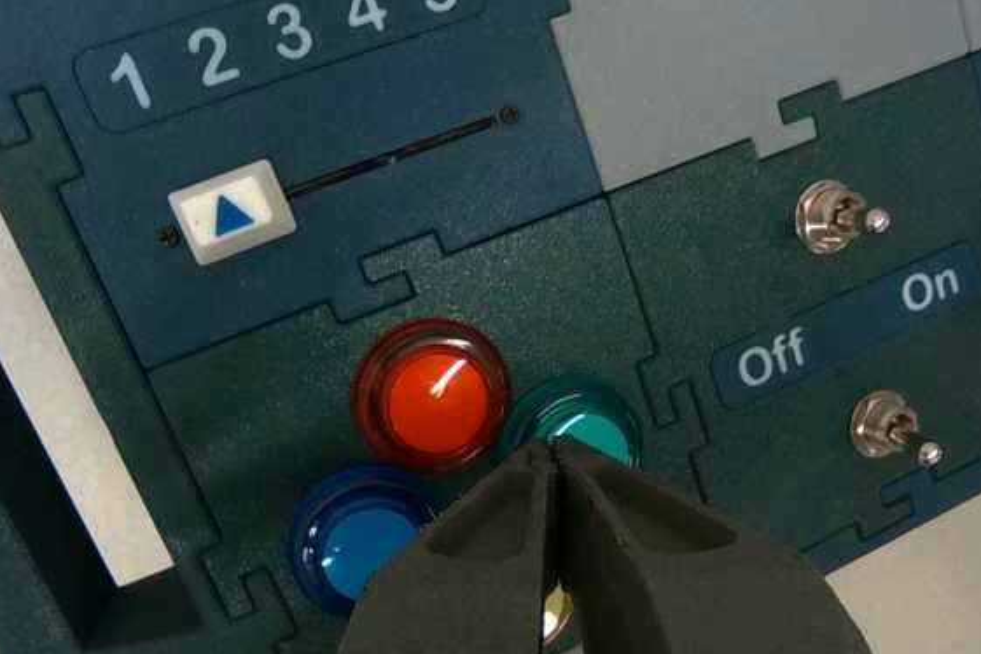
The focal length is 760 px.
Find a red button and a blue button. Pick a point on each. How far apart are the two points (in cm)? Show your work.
Red button: at (432, 399), depth ≈ 14.9 cm
Blue button: at (354, 537), depth ≈ 14.9 cm
Gap in the image plane ≈ 3.1 cm
Depth gap = 14.9 − 14.9 = 0.0 cm
Straight-line distance = √(gap in the image plane² + depth gap²) = √(3.1² + 0.0²) = 3.1 cm
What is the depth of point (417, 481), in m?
0.16
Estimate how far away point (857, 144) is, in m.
0.17
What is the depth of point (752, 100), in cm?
16.7
